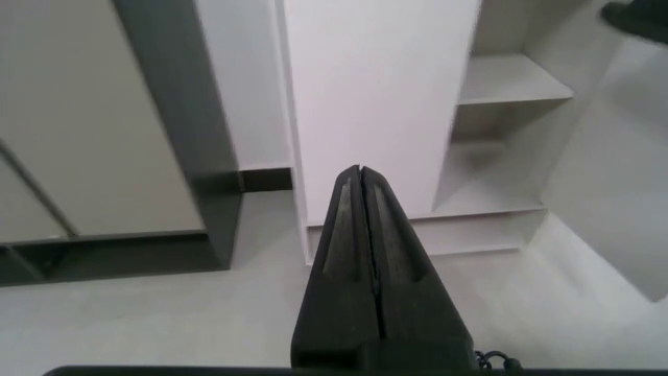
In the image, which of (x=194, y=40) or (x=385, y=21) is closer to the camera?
(x=385, y=21)

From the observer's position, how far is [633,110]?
34.6 centimetres

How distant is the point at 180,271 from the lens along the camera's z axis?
1.725 feet

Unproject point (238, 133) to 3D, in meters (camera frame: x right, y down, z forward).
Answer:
(-0.163, -0.104, 0.592)

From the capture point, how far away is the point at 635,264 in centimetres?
36.9

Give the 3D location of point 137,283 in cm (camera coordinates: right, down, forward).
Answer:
(-30.0, 13.9, 52.4)

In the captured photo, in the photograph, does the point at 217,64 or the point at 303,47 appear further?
the point at 217,64

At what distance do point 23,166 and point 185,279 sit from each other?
248 mm

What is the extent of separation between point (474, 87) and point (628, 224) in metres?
0.232

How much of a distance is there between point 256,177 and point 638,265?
0.560 m

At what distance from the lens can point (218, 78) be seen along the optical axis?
53.0cm

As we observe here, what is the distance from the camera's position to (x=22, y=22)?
11.47 inches

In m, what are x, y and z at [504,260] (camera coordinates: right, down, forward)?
(0.276, 0.108, 0.546)

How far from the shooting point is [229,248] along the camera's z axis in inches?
21.26

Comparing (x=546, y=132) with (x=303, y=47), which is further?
(x=546, y=132)

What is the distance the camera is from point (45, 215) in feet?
1.410

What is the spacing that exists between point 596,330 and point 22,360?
0.771m

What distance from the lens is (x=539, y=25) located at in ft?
1.581

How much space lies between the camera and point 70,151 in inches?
14.72

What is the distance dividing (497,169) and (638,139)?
206 millimetres

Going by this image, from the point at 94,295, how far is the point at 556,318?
677mm
